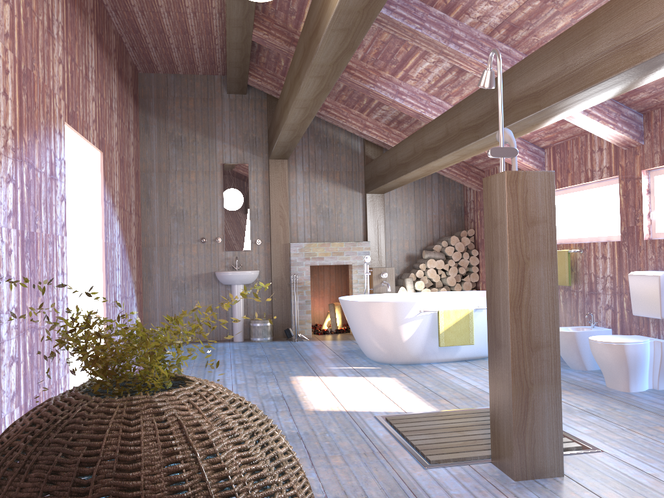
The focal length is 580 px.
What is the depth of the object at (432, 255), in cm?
802.3
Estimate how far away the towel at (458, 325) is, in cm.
556.6
